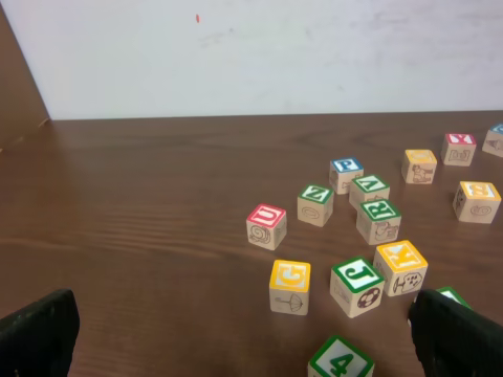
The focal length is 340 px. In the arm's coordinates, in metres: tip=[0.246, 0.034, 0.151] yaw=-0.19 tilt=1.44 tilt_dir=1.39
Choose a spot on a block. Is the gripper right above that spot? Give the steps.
Block: pixel (356, 279)
Where the gripper would land: below the image
Error right in the image ≈ 0.078 m
Error up in the image ≈ 0.117 m
Image right, in the arm's axes = (cos(yaw), sin(yaw)) = (cos(-0.19), sin(-0.19)) = (0.982, -0.189)
Image up, in the arm's axes = (-sin(yaw), cos(yaw)) = (0.189, 0.982)
Move = error right × image right + error up × image up = 0.078 × (0.982, -0.189) + 0.117 × (0.189, 0.982) = (0.099, 0.100) m
New position = tip + move = (0.246, 0.034) + (0.099, 0.100) = (0.345, 0.134) m
Distance to move = √(0.099² + 0.100²) = 0.141 m
Lined up (within 0.02 m)? 0.141 ≥ 0.02, so no
